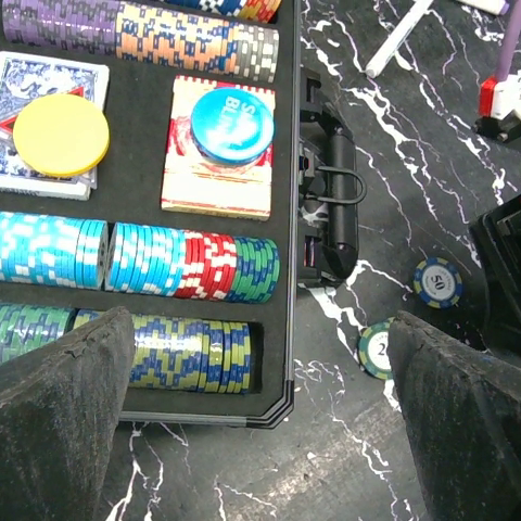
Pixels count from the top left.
My fingers vs the blue disc at <232, 116>: how far apart, left to right, in cm? left by 2 cm
Give the horizontal offset in the image from the fingertips to the yellow disc at <60, 125>. Measure in cm. left by 11 cm
In gripper-forward terms, how far away is the blue disc at <232, 116> from the tips, in cm? 16 cm
How much does the wrist need to advance for the fingertips to be even with the yellow disc at <60, 125>, in cm? 14 cm
